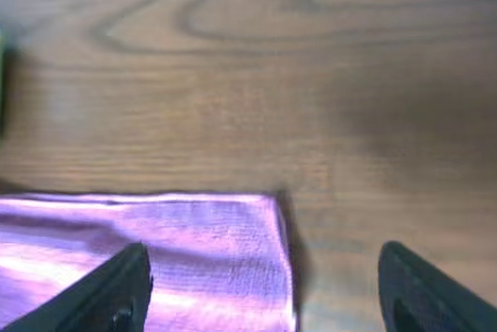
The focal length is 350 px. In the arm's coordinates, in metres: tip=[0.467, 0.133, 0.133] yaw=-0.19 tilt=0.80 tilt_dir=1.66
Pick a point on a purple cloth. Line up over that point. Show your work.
Purple cloth: at (26, 241)
Spot straight below the gripper: (319, 266)
Error right in the picture ≈ -0.220 m
Error up in the picture ≈ 0.015 m
Picture right, in the arm's axes = (cos(yaw), sin(yaw)) = (cos(-0.19), sin(-0.19)) = (0.982, -0.189)
Picture up, in the arm's axes = (-sin(yaw), cos(yaw)) = (0.189, 0.982)
Move = error right × picture right + error up × picture up = -0.220 × (0.982, -0.189) + 0.015 × (0.189, 0.982) = (-0.213, 0.056) m
Target = tip + move = (0.467, 0.133) + (-0.213, 0.056) = (0.254, 0.189) m
Distance to move = √((-0.213)² + 0.056²) = 0.220 m
Already lined up (within 0.02 m)? 0.220 ≥ 0.02, so no
